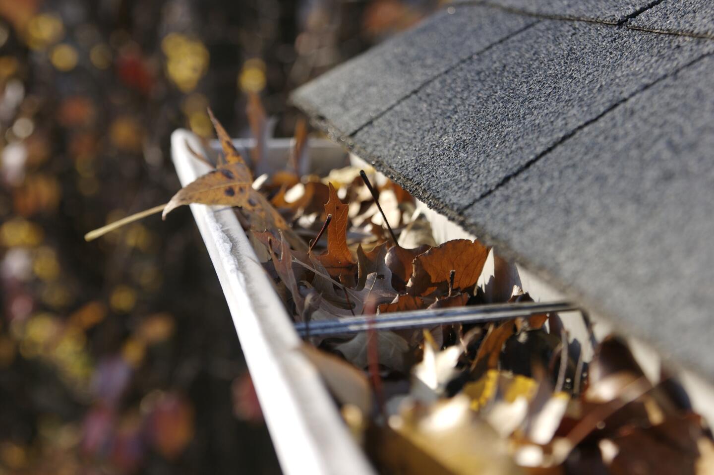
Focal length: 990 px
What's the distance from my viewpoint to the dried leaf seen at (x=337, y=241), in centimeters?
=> 50.1 cm
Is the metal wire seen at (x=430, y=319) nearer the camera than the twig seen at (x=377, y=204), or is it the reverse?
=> the metal wire
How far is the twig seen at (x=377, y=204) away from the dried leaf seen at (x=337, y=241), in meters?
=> 0.028 m
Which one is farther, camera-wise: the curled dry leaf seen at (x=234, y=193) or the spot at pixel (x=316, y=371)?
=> the curled dry leaf seen at (x=234, y=193)
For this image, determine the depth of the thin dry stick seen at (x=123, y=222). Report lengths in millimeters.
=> 527 mm
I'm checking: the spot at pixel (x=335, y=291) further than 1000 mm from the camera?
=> no
